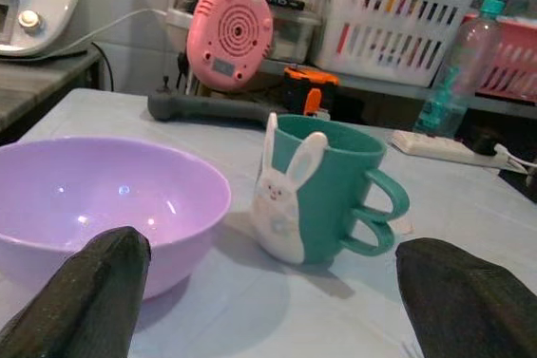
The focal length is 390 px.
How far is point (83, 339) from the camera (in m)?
0.062
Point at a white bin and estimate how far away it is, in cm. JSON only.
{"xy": [386, 40], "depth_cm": 64.8}
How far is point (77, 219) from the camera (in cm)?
25.6
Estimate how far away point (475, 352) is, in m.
0.069
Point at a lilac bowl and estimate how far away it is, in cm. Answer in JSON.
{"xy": [33, 199], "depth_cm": 24.0}
